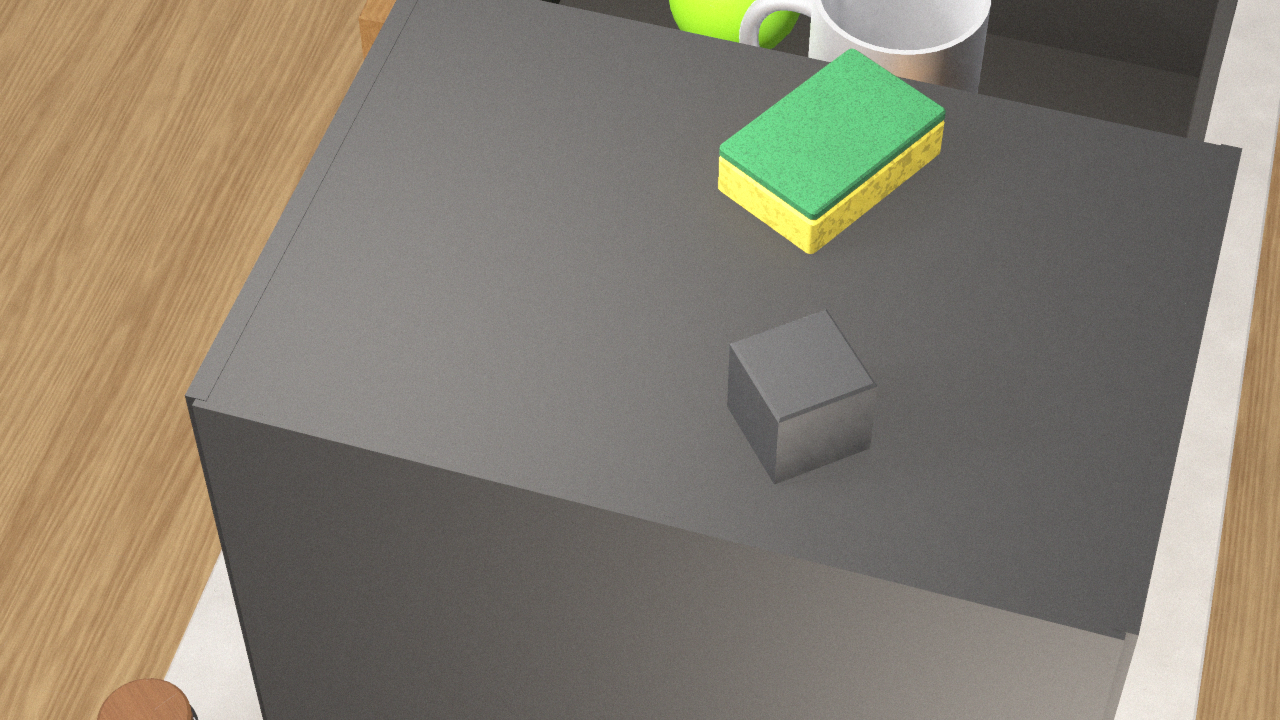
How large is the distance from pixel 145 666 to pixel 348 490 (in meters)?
1.740

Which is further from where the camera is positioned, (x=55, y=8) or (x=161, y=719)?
(x=55, y=8)

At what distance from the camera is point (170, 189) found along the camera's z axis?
10.258 ft

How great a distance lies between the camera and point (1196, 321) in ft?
3.387

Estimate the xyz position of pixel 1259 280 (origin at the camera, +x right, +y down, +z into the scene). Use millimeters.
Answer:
(766, -98, 3028)

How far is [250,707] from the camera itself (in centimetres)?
157.2

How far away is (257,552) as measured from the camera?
3.551 ft

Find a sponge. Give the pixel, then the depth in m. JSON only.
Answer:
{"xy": [830, 150], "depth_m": 1.056}

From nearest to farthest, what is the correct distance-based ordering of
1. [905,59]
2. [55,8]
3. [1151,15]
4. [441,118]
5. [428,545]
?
[428,545] → [441,118] → [905,59] → [1151,15] → [55,8]

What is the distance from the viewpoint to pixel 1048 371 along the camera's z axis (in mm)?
1016

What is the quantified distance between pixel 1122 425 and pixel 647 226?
22.2cm

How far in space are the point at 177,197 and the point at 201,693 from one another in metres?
1.625

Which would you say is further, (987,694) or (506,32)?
(506,32)

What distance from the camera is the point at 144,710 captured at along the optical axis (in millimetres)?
1451

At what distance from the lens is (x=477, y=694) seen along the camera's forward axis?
1.121 metres

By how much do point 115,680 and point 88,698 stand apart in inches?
1.37

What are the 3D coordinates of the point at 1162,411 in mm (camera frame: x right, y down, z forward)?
(214, 21, 1003)

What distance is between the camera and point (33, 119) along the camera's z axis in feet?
10.514
